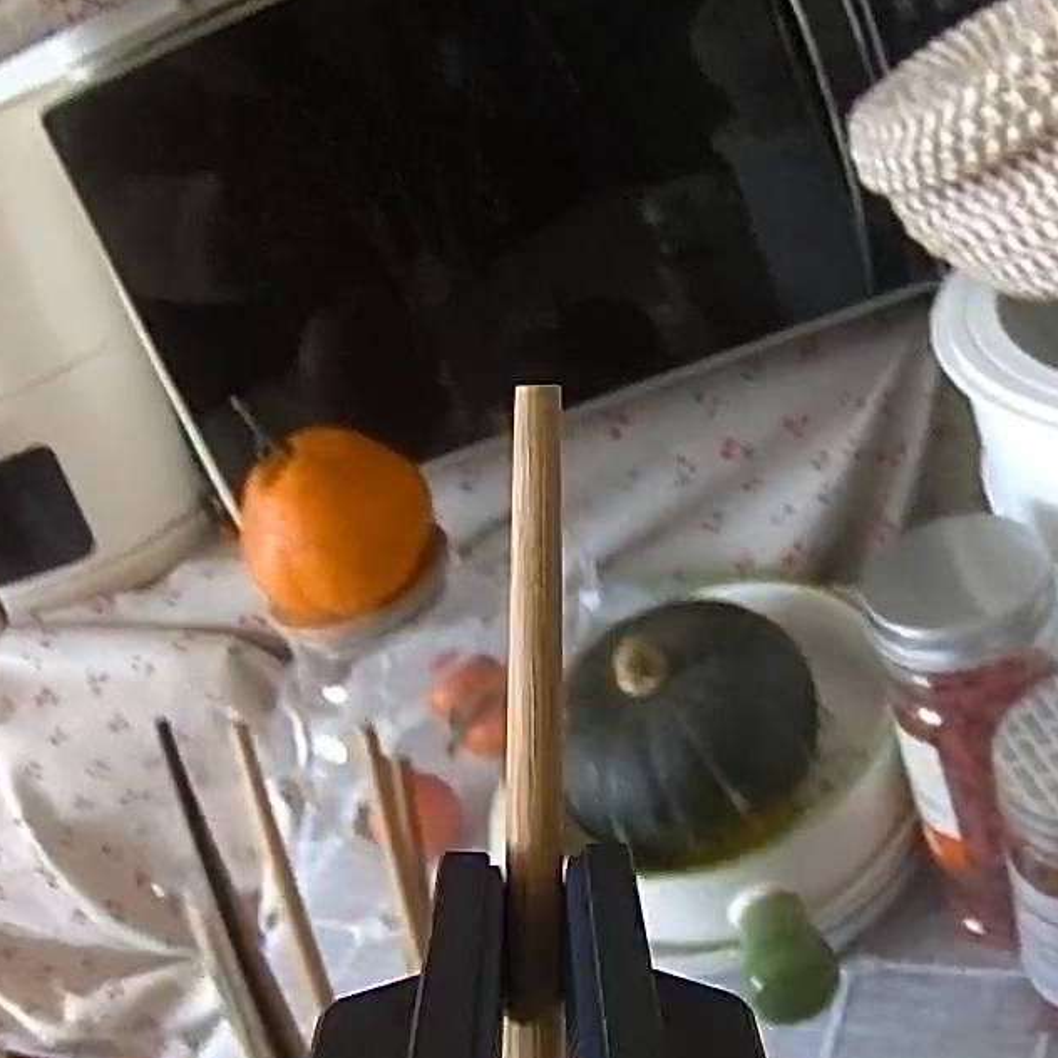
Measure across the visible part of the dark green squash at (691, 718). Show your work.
True size ≈ 9.5 cm
Edges: (691, 601), (691, 864)
Apparent size = 864 − 601 = 263 px
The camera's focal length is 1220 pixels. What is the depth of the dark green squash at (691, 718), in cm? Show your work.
Depth = focal length × true size / apparent size = 1220 × 9.5 / 263 = 44.1 cm
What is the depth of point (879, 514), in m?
0.68
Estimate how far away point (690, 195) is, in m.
0.56
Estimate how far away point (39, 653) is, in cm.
67.0
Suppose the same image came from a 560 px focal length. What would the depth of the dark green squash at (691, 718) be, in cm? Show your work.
Depth = focal length × true size / apparent size = 560 × 9.5 / 263 = 20.2 cm
